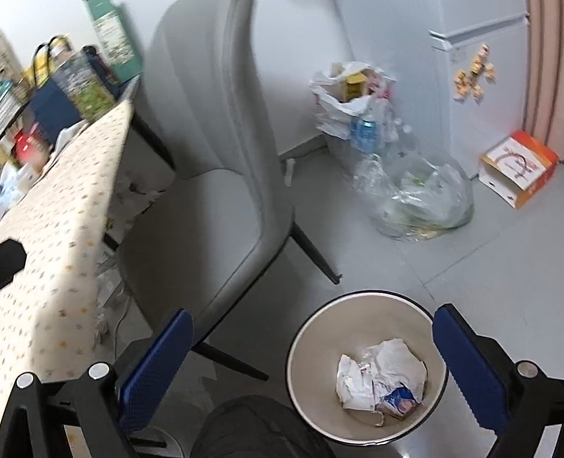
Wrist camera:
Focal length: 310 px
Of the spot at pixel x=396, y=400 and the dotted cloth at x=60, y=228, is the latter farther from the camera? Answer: No.
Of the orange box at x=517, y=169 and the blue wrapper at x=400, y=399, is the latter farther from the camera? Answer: No.
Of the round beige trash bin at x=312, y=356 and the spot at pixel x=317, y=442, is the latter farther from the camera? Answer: No.
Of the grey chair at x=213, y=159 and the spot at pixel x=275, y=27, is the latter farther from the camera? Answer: Yes.
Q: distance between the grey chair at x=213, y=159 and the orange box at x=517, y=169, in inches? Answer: 38.3 inches.
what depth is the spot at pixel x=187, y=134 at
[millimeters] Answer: 747 millimeters.
